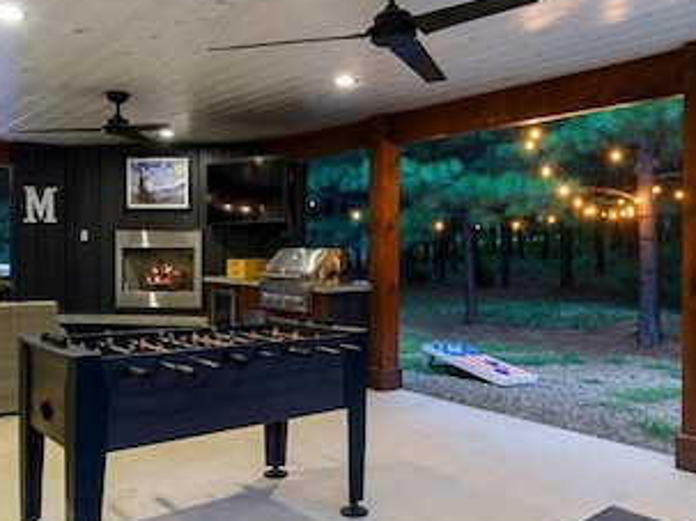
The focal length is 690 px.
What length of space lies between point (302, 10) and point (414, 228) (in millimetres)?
6942

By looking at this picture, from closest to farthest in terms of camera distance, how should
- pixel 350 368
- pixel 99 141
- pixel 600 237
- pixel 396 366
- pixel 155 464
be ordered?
pixel 350 368, pixel 155 464, pixel 396 366, pixel 99 141, pixel 600 237

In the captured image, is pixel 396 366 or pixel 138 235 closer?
pixel 396 366

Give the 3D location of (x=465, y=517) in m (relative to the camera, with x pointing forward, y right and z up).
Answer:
(3.40, 0.57, -1.24)

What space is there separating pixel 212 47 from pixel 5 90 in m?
2.05

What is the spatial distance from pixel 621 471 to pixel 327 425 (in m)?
2.03

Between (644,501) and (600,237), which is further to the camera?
(600,237)

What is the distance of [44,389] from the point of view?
9.78ft

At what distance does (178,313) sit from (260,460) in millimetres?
4032

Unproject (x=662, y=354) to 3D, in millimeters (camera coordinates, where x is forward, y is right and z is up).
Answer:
(7940, 3610, -1071)

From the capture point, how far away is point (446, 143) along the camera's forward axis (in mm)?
10794

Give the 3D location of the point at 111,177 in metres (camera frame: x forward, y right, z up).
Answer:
(8.06, -2.74, 0.97)

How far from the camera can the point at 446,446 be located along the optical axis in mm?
4571

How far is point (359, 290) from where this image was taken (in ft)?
20.2

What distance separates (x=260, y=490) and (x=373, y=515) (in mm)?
708

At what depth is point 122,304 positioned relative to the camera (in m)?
8.08

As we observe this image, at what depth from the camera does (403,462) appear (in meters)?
4.25

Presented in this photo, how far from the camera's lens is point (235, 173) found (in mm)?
7530

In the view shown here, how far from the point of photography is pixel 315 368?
339 centimetres

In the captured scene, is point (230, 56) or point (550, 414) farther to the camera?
point (550, 414)

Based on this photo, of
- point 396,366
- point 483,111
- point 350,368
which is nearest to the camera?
point 350,368

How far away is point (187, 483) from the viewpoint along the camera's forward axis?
154 inches

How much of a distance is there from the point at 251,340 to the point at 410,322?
7747 millimetres
